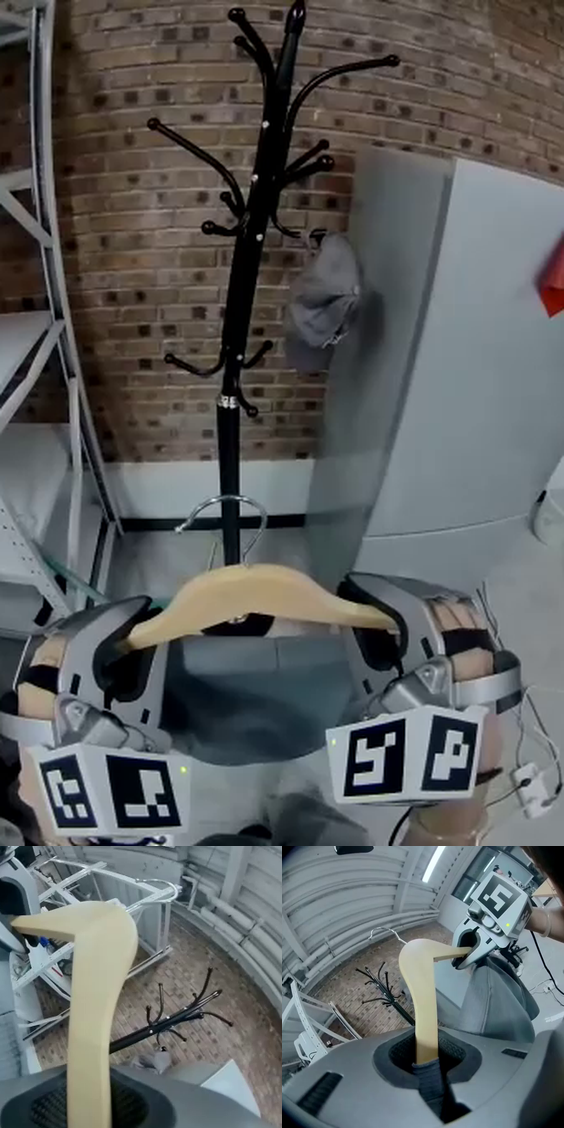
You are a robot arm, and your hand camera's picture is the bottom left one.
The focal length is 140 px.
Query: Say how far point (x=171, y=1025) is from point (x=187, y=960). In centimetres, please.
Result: 91.3 centimetres
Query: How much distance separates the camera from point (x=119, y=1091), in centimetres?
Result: 7.2 centimetres
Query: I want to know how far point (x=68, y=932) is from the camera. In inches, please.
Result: 4.2 inches
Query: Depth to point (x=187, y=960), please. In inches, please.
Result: 54.7 inches
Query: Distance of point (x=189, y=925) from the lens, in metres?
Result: 1.585 metres
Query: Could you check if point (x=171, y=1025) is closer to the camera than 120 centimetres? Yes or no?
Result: yes
